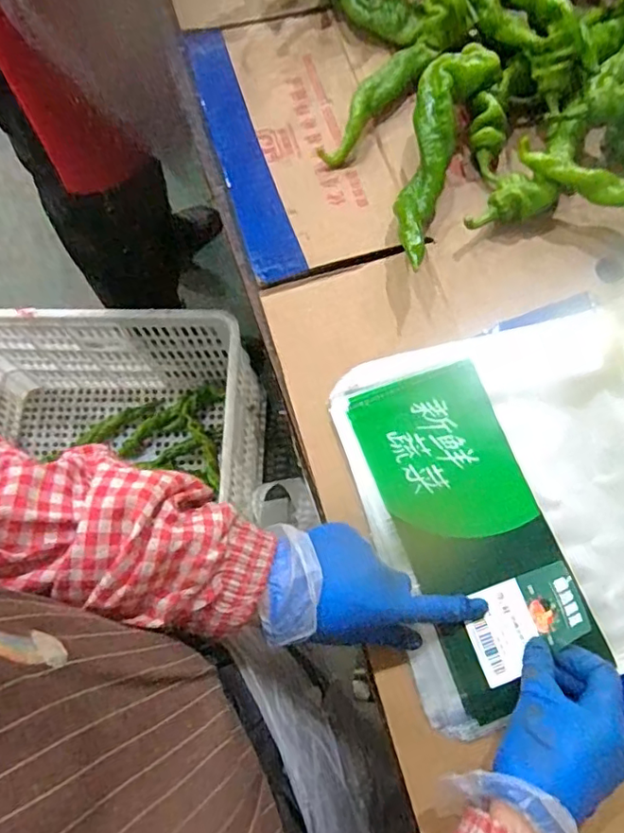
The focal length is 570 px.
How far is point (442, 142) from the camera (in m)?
0.443
